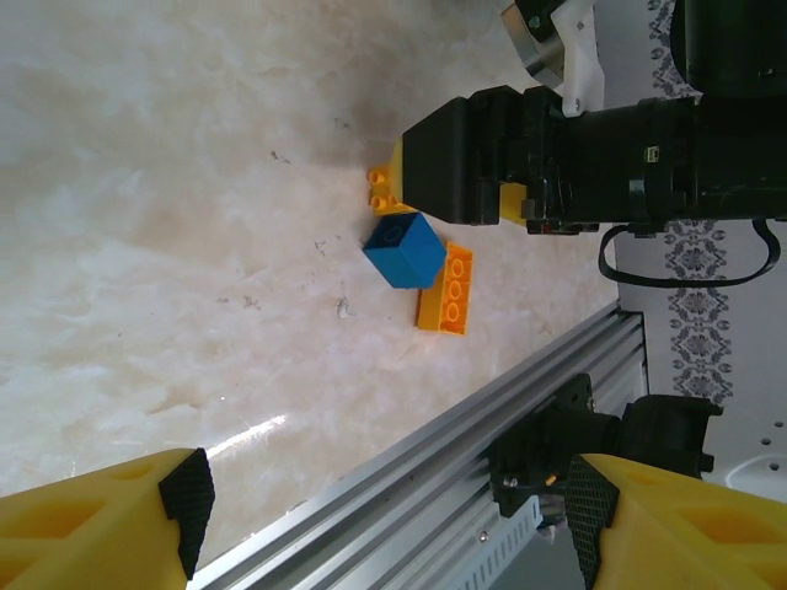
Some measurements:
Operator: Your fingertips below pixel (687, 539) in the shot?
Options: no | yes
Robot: no
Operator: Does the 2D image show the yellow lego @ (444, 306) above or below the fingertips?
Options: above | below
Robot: above
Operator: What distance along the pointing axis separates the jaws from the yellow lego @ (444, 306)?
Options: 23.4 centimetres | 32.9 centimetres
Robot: 23.4 centimetres
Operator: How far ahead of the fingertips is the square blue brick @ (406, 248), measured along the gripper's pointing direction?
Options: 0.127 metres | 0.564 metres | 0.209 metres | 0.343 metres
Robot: 0.209 metres
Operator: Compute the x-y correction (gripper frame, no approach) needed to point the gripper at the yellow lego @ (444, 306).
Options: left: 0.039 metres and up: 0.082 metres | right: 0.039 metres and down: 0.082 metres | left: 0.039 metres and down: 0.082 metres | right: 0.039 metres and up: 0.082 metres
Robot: right: 0.039 metres and down: 0.082 metres
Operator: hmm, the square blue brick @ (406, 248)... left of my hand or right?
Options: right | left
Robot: right
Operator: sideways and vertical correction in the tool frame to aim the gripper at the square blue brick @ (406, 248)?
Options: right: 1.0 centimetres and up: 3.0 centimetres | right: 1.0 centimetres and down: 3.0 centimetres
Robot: right: 1.0 centimetres and down: 3.0 centimetres
